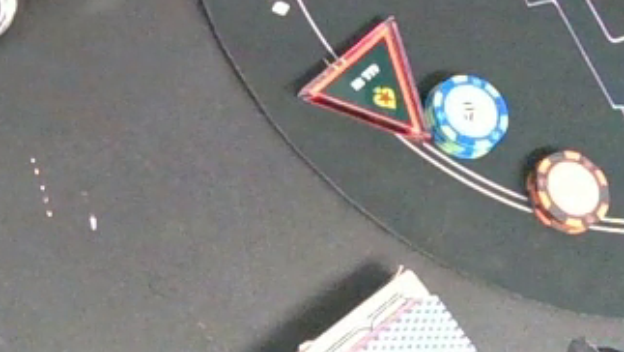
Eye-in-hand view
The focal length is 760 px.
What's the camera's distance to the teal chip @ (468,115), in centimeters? The depth is 38 centimeters.
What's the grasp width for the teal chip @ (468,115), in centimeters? It measures about 4 centimeters.
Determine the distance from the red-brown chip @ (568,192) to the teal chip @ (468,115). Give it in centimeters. That's roughly 6 centimeters.
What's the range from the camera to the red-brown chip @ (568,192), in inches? About 15 inches from the camera.
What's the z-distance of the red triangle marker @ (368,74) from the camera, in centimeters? Estimated at 39 centimeters.
